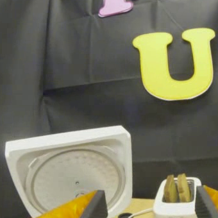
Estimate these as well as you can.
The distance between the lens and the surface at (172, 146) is 838 millimeters.
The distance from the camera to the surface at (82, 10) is 1025 millimeters.
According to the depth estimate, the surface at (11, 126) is 888 millimeters from the camera.
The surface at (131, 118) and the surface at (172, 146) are 229 millimeters apart.
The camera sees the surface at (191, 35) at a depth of 773 millimeters.
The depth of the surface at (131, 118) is 910 millimeters.
